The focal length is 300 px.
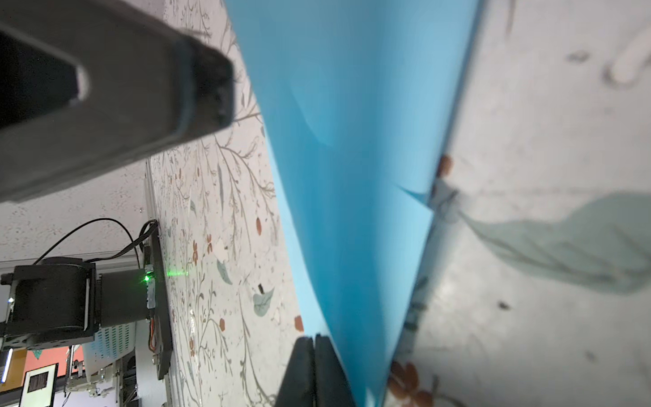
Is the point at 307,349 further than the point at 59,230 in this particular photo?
No

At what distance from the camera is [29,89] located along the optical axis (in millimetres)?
76

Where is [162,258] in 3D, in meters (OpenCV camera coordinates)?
(-0.218, 0.068, 0.401)

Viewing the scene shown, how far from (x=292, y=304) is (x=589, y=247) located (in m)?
0.095

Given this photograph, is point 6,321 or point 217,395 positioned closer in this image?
point 217,395

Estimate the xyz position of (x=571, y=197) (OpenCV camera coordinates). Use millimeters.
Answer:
(39, -1, 48)

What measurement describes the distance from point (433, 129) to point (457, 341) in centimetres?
4.2

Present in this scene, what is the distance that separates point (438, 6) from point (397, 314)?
66mm

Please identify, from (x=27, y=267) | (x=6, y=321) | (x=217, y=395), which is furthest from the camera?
(x=27, y=267)

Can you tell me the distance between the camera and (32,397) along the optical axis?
8.233ft

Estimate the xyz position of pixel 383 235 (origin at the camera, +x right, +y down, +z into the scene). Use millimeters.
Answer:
(15, 7, 78)

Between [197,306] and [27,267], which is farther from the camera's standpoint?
[27,267]

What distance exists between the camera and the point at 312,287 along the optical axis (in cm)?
10.1

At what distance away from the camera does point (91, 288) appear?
0.341m

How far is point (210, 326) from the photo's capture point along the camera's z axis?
217 mm

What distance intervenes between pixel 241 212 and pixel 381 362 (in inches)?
4.33

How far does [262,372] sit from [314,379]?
0.076 meters

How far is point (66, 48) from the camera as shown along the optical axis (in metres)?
0.044

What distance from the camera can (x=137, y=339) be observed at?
722mm

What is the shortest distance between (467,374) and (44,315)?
15.78 inches

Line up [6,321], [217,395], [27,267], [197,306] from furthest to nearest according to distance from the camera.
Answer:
[27,267]
[6,321]
[197,306]
[217,395]

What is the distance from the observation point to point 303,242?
0.102m

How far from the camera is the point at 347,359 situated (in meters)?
0.090
